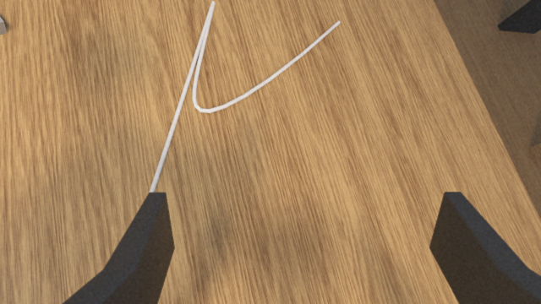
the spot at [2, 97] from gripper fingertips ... 20.8 cm.
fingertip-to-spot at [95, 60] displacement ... 12.6 cm to the left / 0.0 cm up / 16.8 cm forward.
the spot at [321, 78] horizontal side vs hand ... Right.
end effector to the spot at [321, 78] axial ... 23.6 cm.
